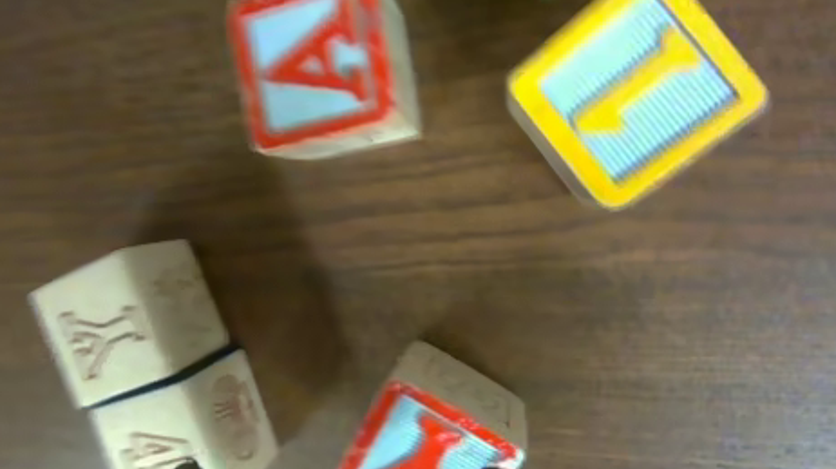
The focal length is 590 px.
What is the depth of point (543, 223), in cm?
13.4
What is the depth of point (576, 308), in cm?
13.5
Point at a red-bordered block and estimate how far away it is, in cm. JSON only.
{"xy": [424, 449], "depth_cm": 11.7}
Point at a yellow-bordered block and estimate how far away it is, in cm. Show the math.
Location: (637, 82)
Edges: (573, 19), (688, 163)
Size in pixels = √((688 - 573)² + (163 - 19)²) = 184 px
Actual size ≈ 3.1 cm
Depth = focal length × actual size / size in pixels = 590 × 3.1 / 184 = 9.9 cm
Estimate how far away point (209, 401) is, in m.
0.137
